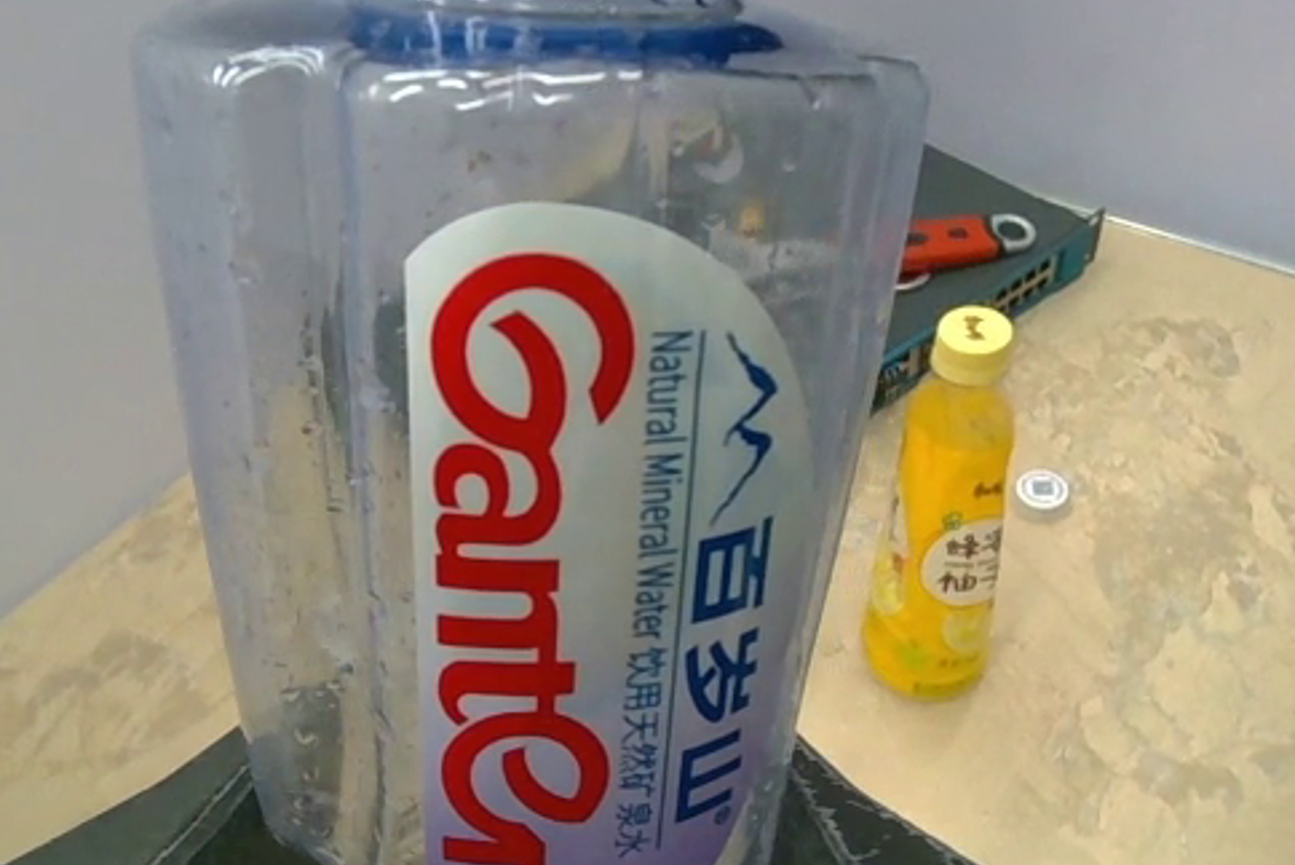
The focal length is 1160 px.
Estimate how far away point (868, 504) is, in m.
0.70
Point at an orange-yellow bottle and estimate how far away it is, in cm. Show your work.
Location: (929, 571)
Endpoints: (894, 493), (1005, 511)
Size in pixels = √((1005 − 894)² + (511 − 493)²) = 112 px
Physical size ≈ 4.8 cm
Depth = focal length × physical size ÷ size in pixels = 1160 × 4.8 ÷ 112 = 49.7 cm
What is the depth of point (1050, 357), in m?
0.76
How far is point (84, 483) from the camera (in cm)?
75.2
